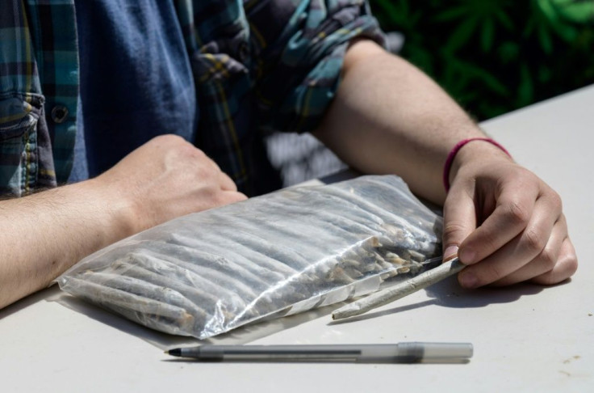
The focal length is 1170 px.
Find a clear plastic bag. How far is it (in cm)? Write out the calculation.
Pixel: (264, 256)
Endpoints: (64, 289), (441, 221)
Apparent span = sqrt((441 - 64)^2 + (289 - 221)^2) = 383 px
Physical span: about 20.7 cm
Distance from the camera = focal length * physical span / apparent span = 1170 * 20.7 / 383 = 63.2 cm
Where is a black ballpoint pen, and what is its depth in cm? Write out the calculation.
Pixel: (335, 352)
Endpoints: (165, 352), (470, 352)
Apparent span = 470 - 165 = 305 px
Physical span: about 14.8 cm
Distance from the camera = focal length * physical span / apparent span = 1170 * 14.8 / 305 = 56.8 cm
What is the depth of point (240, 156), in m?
0.909
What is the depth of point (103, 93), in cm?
81.6
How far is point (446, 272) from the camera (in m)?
0.630
